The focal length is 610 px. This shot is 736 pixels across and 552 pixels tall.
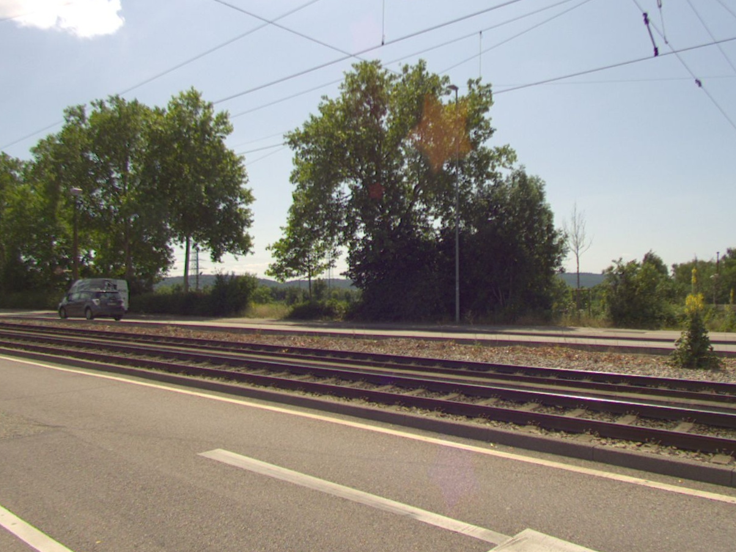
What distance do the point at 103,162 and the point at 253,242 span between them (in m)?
13.0

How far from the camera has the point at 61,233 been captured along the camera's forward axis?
6116cm

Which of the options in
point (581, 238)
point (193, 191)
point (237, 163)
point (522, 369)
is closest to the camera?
point (522, 369)

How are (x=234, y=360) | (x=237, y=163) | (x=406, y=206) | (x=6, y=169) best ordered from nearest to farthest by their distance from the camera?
(x=234, y=360) → (x=406, y=206) → (x=237, y=163) → (x=6, y=169)

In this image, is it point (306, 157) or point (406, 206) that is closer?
point (306, 157)

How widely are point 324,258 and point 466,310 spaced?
9505 mm

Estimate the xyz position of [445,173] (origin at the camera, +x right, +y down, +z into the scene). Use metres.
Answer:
(4.49, -5.80, 35.32)

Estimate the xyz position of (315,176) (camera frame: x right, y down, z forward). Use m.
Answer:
(-2.86, -5.27, 33.15)

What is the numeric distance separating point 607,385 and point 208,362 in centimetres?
855

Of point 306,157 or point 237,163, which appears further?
point 237,163

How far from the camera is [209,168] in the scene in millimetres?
45804

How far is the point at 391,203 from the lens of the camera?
32637mm

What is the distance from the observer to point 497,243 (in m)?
29.8

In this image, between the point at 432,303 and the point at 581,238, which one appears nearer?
the point at 581,238

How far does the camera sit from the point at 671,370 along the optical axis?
12.2m

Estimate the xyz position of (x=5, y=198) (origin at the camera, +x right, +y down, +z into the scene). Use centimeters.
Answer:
(-3821, -798, 6493)

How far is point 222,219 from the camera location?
4753 centimetres

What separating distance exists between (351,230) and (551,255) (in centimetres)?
1071

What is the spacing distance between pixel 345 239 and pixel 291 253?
542cm

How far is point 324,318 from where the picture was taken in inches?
1476

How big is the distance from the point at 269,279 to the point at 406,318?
10.7m

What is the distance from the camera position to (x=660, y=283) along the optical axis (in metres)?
27.6

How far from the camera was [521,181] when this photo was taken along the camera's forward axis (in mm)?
29901
